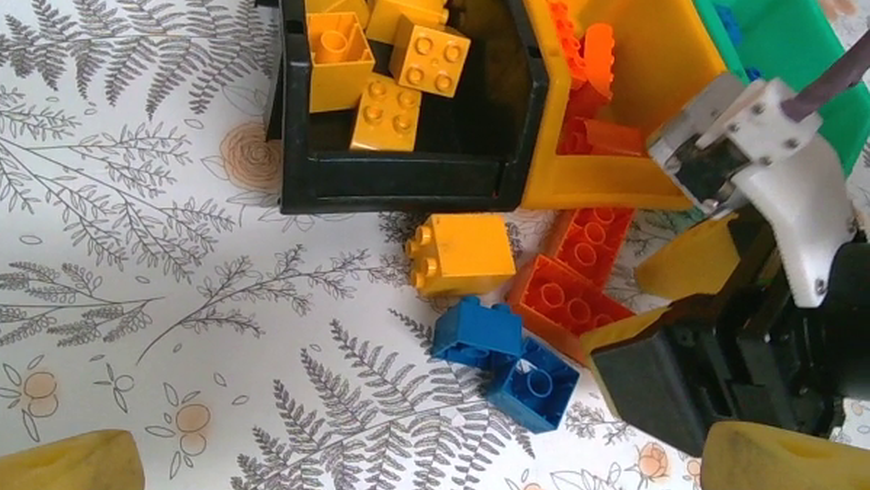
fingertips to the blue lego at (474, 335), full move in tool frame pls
Go 2.6 cm right, 7.2 cm down and 13.7 cm forward.

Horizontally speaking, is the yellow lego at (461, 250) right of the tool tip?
Yes

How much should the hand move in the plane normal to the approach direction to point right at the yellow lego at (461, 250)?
Shift 2.1 cm right and 4.6 cm down.

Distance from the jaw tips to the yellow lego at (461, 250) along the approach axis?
I'd say 16.7 cm.

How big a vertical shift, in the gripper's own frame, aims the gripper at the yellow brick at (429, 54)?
You need 3.3 cm up.

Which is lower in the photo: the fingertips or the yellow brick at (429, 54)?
The fingertips are lower in the photo.

